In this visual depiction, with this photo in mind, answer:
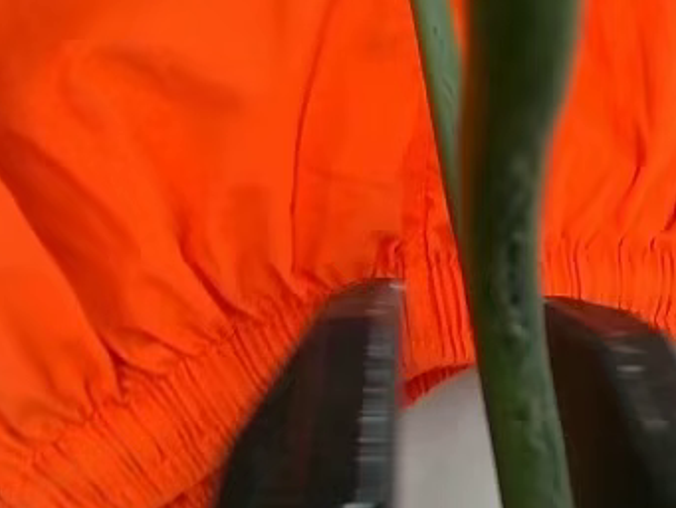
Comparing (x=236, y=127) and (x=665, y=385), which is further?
(x=236, y=127)

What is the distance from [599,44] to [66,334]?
0.127 meters

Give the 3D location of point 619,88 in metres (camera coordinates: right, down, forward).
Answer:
(0.063, -0.037, 0.171)

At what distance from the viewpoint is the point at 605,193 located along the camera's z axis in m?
0.167

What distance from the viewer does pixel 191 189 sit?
16.1 centimetres

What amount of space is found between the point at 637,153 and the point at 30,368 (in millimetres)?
131

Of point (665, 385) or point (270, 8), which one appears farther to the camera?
point (270, 8)

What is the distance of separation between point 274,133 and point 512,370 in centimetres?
9.6

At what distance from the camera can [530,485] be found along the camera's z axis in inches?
2.72

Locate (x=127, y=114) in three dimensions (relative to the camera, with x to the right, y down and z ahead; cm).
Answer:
(-4.2, -2.8, 16.3)

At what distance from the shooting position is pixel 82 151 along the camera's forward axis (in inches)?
6.34

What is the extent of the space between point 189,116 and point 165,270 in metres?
0.032

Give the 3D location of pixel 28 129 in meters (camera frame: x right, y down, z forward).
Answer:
(-0.061, -0.025, 0.163)

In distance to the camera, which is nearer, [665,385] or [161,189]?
[665,385]

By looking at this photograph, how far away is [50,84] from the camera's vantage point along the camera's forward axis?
16.4cm

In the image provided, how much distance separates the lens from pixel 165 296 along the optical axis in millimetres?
155

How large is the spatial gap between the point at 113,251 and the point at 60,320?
0.059 ft

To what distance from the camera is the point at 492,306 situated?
0.245 ft

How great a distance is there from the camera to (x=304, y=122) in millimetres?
156

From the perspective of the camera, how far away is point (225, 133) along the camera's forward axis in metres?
0.161
